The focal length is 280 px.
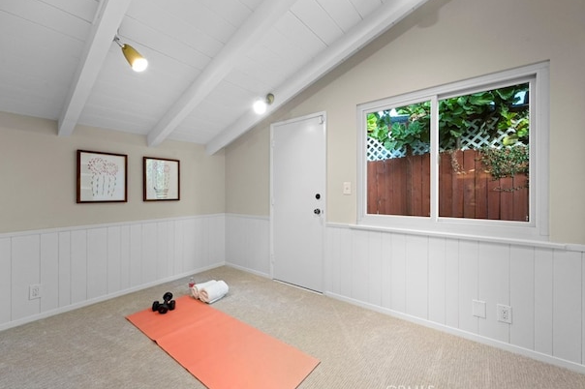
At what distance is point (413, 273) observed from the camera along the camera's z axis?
8.05ft

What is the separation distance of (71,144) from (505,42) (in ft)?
12.4

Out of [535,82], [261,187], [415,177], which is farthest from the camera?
[261,187]

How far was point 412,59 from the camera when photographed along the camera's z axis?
244cm

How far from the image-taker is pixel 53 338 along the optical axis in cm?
209

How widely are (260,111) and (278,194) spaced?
102 centimetres

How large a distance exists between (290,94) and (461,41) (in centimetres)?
156

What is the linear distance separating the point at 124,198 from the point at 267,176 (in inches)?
65.1

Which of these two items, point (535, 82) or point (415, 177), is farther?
point (415, 177)

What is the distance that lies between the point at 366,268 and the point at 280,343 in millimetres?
1105

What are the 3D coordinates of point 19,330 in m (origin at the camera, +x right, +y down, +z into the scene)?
(-2.22, 1.10, 2.20)

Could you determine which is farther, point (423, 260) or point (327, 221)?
point (327, 221)

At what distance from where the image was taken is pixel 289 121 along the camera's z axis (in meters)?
3.29

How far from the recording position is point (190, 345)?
203 cm

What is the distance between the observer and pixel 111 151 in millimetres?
2900

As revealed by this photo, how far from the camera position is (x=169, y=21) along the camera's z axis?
6.43 feet

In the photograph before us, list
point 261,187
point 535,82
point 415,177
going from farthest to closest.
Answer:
point 261,187 > point 415,177 > point 535,82

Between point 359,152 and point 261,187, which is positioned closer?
point 359,152

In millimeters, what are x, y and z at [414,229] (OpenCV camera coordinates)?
(1077, 313, 2479)

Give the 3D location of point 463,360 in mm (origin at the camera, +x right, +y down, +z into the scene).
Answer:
(1159, 1128, 1905)

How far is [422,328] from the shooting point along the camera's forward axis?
7.68 ft

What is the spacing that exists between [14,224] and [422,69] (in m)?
3.72

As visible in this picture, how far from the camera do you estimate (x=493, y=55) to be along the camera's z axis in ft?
6.87
